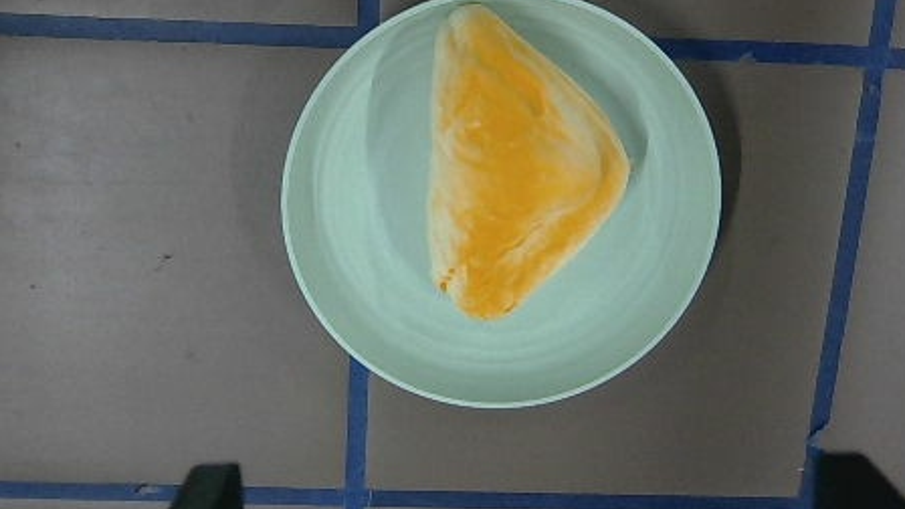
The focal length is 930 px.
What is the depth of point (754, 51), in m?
0.435
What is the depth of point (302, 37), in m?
0.426
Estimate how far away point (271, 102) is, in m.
0.433
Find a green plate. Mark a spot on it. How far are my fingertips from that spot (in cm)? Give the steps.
Where the fingertips would meet: pixel (523, 484), depth ≈ 16.0 cm
Green plate: pixel (356, 170), depth ≈ 43.4 cm
Forward = object depth − fingertip depth = 43.4 − 16.0 = 27.4 cm
Right of the fingertips ≈ -5.9 cm
Down from the fingertips ≈ -4.3 cm
Distance = √(forward² + right² + down²) = √(27.4² + (-5.9)² + (-4.3)²) = 28.4 cm
